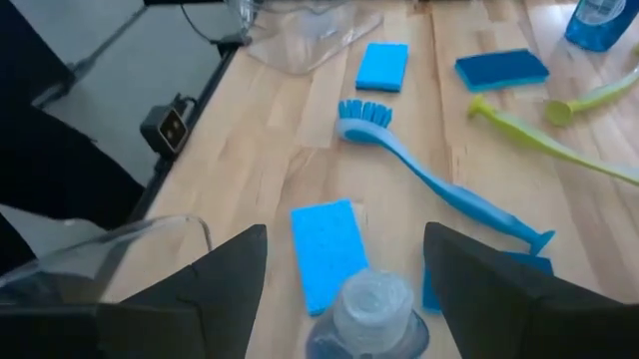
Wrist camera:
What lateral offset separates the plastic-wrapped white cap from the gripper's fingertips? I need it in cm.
Right 1.1 cm.
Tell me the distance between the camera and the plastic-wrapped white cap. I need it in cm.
~12.4 cm.
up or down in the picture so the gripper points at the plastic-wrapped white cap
Down.
